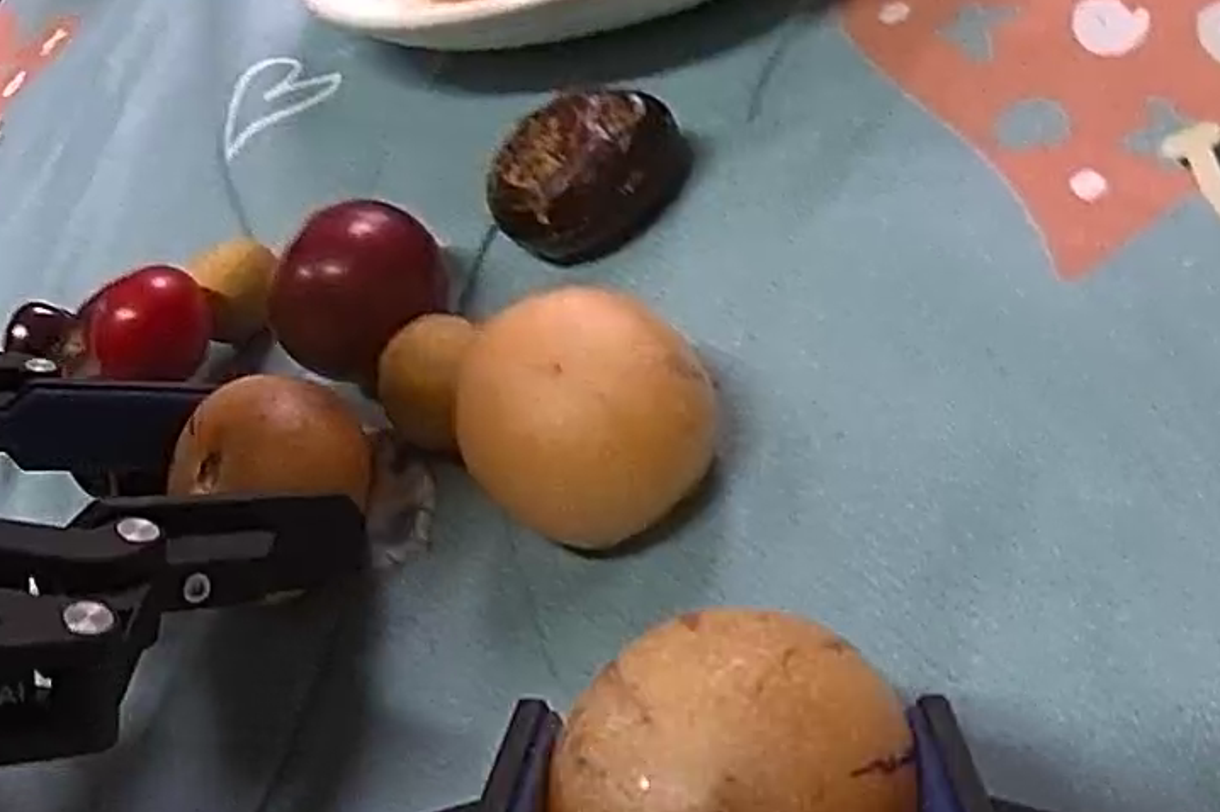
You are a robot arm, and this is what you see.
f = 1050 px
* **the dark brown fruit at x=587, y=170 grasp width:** 1.7 inches
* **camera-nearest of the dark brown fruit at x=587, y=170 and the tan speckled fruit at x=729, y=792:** The tan speckled fruit
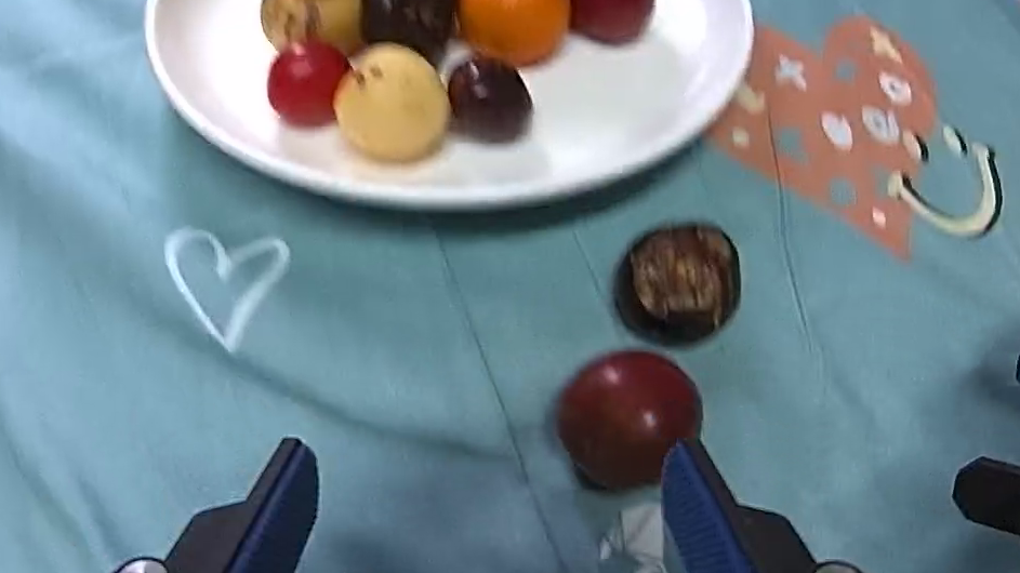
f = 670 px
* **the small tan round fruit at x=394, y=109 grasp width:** 1.5 inches
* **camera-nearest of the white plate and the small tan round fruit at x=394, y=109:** The small tan round fruit
